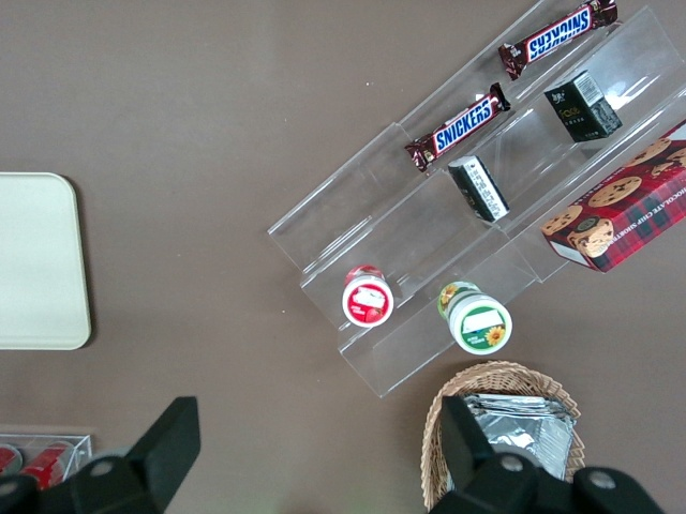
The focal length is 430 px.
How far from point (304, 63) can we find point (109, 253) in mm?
368

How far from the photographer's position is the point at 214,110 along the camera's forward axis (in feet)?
1.817

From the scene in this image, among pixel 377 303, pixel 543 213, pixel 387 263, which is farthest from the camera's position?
pixel 387 263

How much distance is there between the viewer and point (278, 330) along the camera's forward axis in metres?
0.614

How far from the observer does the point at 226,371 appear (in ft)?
2.051

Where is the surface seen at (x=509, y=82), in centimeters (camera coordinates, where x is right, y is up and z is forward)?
(20.4, 21.9, 54.6)

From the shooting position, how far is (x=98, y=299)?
0.602 metres

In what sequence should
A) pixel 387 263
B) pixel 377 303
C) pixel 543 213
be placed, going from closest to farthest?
pixel 377 303, pixel 543 213, pixel 387 263

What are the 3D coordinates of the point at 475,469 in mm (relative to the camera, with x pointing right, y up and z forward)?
(31, -54, 106)

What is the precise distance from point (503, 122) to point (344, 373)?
1.345 ft

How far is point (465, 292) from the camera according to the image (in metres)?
0.411

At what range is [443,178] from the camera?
1.843ft

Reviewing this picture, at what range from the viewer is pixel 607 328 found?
62.2 centimetres

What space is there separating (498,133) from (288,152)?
27.7 cm

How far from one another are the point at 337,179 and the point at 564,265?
333 mm

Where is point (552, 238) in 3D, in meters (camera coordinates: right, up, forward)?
(0.198, 0.015, 0.416)

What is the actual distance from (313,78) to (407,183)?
184 millimetres

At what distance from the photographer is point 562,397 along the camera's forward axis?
1.905 feet

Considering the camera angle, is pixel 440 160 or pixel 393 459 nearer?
pixel 440 160

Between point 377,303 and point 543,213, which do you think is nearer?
point 377,303

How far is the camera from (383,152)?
1.863 feet

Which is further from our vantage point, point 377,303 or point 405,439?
point 405,439

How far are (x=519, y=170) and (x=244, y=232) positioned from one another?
1.255ft
